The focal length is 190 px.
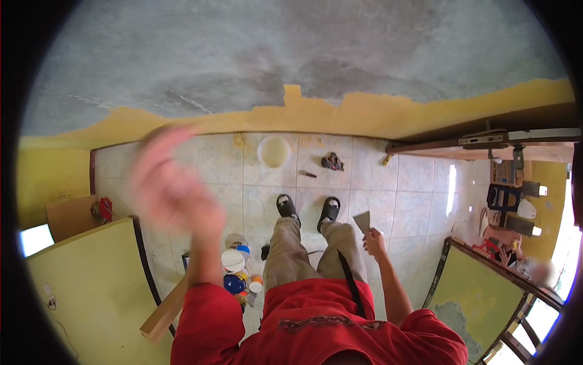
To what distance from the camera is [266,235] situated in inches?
55.58

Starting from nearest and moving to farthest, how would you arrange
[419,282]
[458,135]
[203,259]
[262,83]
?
[203,259], [262,83], [458,135], [419,282]

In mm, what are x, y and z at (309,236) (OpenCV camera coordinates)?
(56, 411, 1425)

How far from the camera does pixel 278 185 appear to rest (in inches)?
53.59

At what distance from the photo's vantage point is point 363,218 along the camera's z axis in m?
0.70

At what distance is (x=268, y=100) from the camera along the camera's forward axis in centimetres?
61.5

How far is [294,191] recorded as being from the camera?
136.9cm

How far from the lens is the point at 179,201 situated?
4.532 feet

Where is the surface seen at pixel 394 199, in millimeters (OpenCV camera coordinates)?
(758, 131, 1394)

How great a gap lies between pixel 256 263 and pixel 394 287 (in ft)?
4.08

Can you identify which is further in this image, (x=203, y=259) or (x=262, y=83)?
(x=262, y=83)

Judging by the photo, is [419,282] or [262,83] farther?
[419,282]

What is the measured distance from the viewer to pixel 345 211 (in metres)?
1.38

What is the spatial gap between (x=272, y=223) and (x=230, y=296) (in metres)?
1.13

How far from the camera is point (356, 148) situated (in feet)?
4.40

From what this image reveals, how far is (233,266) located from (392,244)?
128.3 cm

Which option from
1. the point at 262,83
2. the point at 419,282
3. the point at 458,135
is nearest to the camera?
the point at 262,83

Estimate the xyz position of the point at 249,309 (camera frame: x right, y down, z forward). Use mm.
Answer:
(-457, 1093, 1314)

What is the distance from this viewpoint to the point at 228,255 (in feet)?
4.02

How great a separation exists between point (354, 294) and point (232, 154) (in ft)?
4.07

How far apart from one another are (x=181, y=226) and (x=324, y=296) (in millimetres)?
1492

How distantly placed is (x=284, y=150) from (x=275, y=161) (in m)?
0.09
